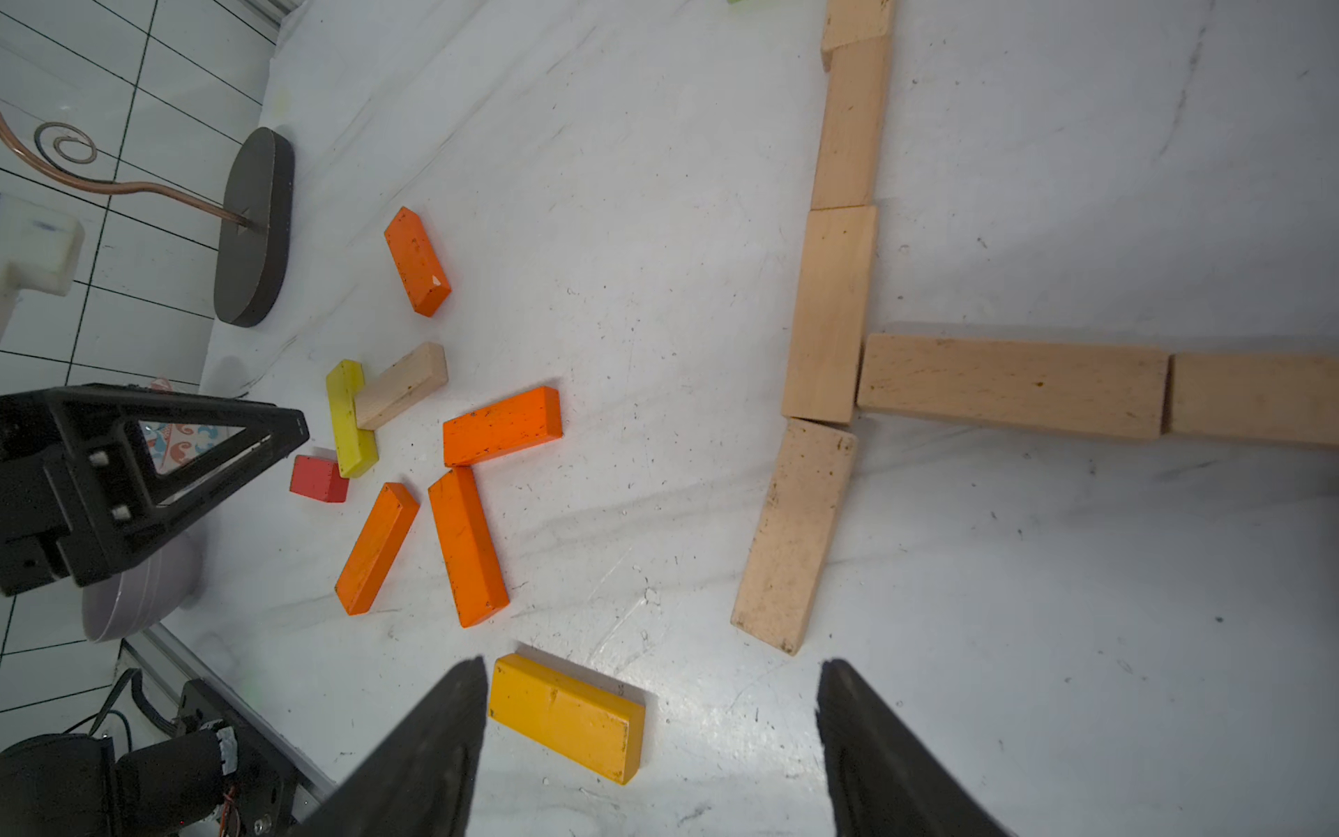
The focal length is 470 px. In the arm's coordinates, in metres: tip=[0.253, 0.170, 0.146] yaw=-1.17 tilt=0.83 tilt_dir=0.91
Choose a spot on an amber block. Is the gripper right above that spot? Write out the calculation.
Amber block: at (570, 713)
Going straight down, the gripper lands at: (783, 611)
Offset right in the image ≈ -0.109 m
Offset up in the image ≈ -0.053 m
Image right, in the arm's axes = (cos(yaw), sin(yaw)) = (cos(-1.17), sin(-1.17)) = (0.390, -0.921)
Image up, in the arm's axes = (-sin(yaw), cos(yaw)) = (0.921, 0.390)
Move = offset right × image right + offset up × image up = -0.109 × (0.390, -0.921) + (-0.053) × (0.921, 0.390) = (-0.091, 0.080) m
New position = tip + move = (0.253, 0.170) + (-0.091, 0.080) = (0.162, 0.250) m
Length of the move = √((-0.091)² + 0.080²) = 0.121 m
Lined up (within 0.02 m)? 0.121 ≥ 0.02, so no
